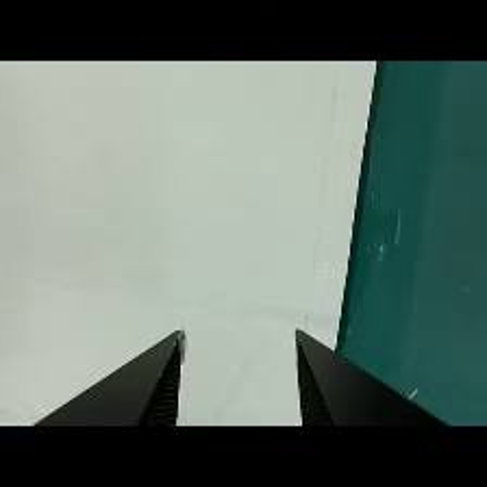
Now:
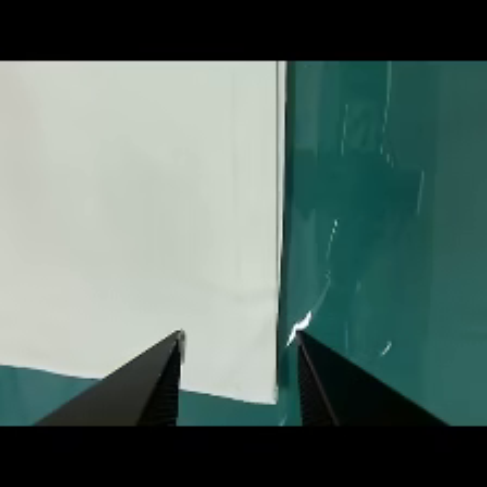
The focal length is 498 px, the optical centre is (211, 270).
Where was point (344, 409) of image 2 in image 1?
on the gripper
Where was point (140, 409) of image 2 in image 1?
on the gripper
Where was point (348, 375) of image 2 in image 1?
on the gripper
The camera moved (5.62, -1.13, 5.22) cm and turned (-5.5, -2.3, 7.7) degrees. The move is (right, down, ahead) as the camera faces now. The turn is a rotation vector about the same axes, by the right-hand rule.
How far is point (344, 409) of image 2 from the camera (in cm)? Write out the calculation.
Match in image 1: it moves with the camera, so can't triangulate
Depth by eye ≈ 12.5 cm
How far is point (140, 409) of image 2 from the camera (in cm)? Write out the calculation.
Match in image 1: it moves with the camera, so can't triangulate
Depth by eye ≈ 11.7 cm
